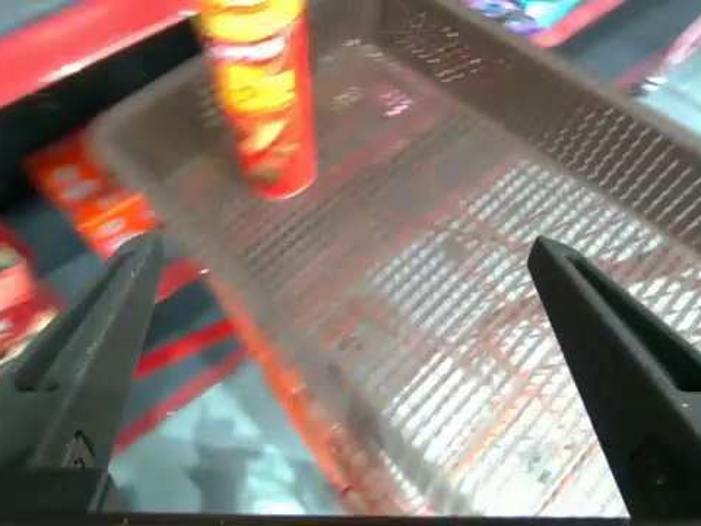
the depth at the tray at pixel (510, 219) in inches? Leave out the unit.
=> 16.6
Estimate, in the real 3D scene, the distance from the can at pixel (265, 95) to the tray at pixel (510, 219). Measure in inches. Leave out the unit.
=> 9.3
I need the actual distance from point (225, 157) to point (516, 225), not the on-screen one. Measure in inches. Leave out the unit.
=> 10.3
Which of the can at pixel (265, 95) and point (589, 246) is at the greater distance from the camera?
=> point (589, 246)
Is point (54, 478) out past 1.3 in from the camera? Write 1 for yes and 0 for no.
=> 1
I'd like to know the distance between point (395, 225) and point (285, 72). Measure in inches. Leave out the unit.
=> 6.6
